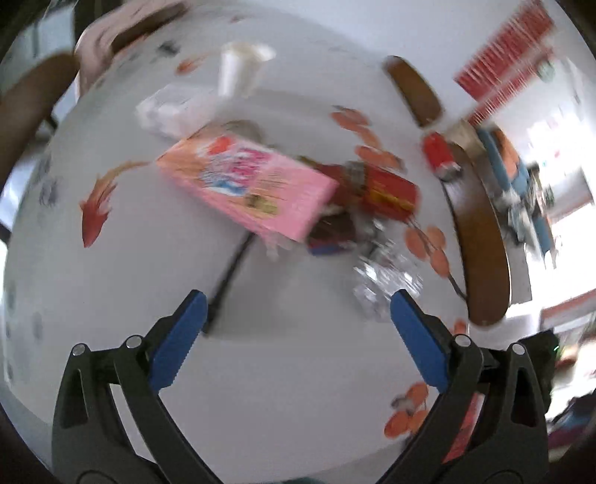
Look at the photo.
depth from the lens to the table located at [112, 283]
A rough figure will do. 16 cm.
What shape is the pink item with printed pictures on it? Rectangular
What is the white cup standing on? The table
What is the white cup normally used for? It is normally used for holding drinks.
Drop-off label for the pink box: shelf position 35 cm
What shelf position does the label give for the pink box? 35 cm
